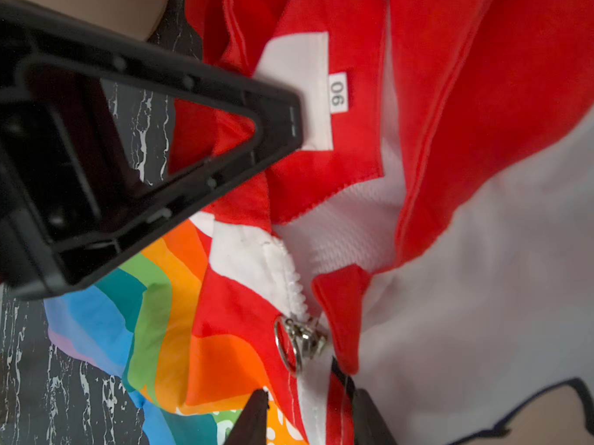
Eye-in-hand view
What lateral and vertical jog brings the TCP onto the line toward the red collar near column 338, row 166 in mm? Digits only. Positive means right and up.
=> (8, 65)
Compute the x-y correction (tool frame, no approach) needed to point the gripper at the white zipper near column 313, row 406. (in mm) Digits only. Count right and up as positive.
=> (0, -6)
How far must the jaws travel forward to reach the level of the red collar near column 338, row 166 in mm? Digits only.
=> 32
